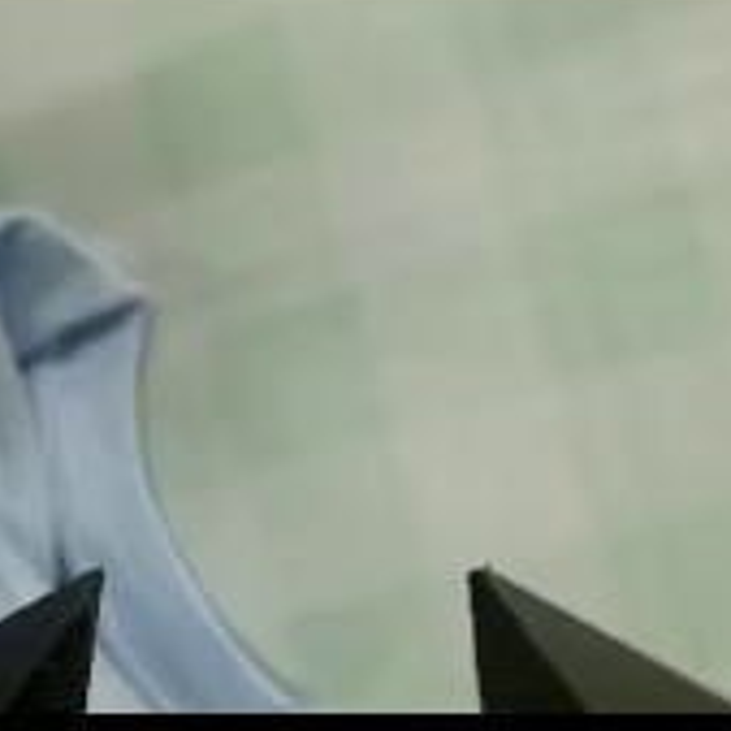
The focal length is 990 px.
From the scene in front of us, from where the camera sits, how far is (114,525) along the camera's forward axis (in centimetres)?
25.7

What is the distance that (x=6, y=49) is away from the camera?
0.27m

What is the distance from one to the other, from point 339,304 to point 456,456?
4.8cm

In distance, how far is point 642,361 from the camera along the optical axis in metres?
0.24

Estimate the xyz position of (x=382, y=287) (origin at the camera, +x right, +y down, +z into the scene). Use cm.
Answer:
(0.4, -1.9, 25.0)

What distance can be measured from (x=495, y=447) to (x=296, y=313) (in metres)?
0.06

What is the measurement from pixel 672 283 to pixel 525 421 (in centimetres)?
4.6

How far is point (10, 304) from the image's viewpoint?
26.4 cm

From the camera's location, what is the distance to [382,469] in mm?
247

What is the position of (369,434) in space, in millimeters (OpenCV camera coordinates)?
(1, 17, 248)

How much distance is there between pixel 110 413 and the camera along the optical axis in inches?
10.22

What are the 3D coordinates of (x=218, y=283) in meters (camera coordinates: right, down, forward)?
(-0.038, -0.021, 0.256)

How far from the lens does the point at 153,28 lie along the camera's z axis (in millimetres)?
262

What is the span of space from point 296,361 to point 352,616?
2.59 inches

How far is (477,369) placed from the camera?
24.5cm

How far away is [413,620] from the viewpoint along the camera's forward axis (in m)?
0.24

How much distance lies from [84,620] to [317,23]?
0.16 meters

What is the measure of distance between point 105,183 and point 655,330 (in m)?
0.14
